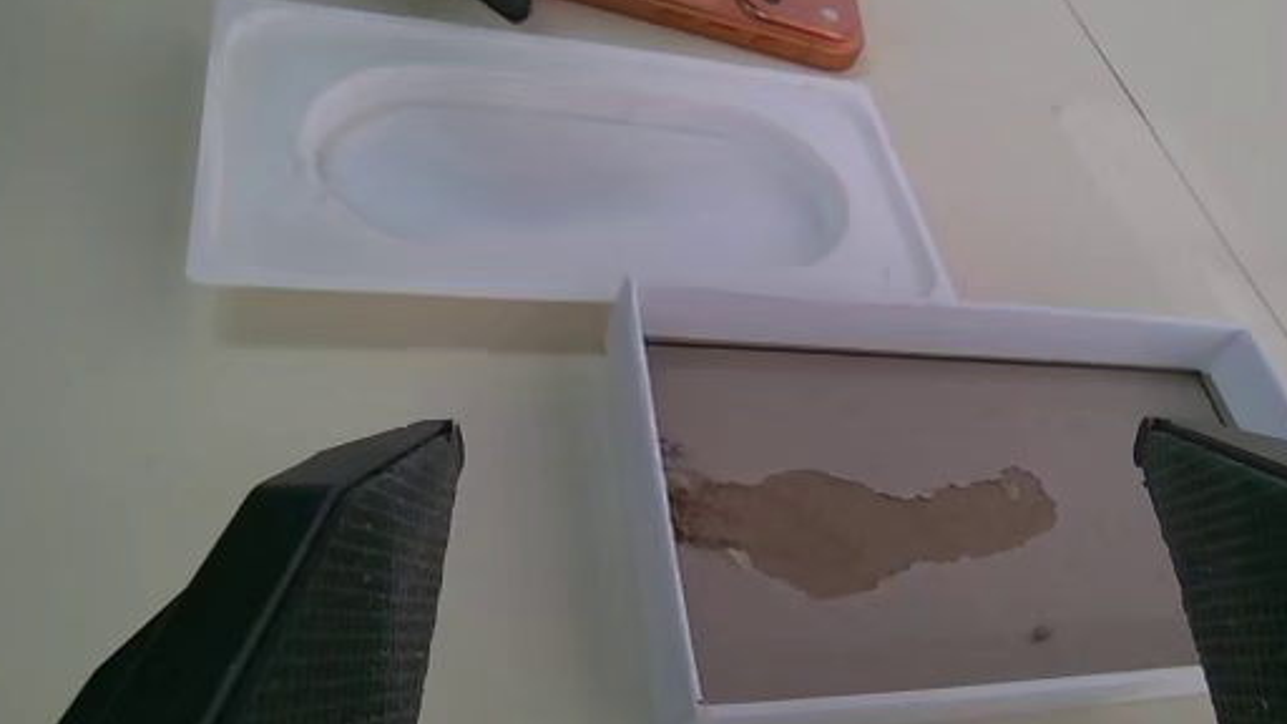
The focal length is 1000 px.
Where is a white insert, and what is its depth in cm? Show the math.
Position in the image: (380, 154)
Edges: (203, 137), (920, 216)
Size in the image = √((920 − 203)² + (216 − 137)²) = 721 px
Real size ≈ 18.5 cm
Depth = focal length × real size ÷ size in the image = 1000 × 18.5 ÷ 721 = 25.7 cm
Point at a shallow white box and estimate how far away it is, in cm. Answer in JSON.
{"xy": [654, 312], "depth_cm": 22.9}
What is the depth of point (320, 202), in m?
0.222
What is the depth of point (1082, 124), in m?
0.358
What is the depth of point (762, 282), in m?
0.253
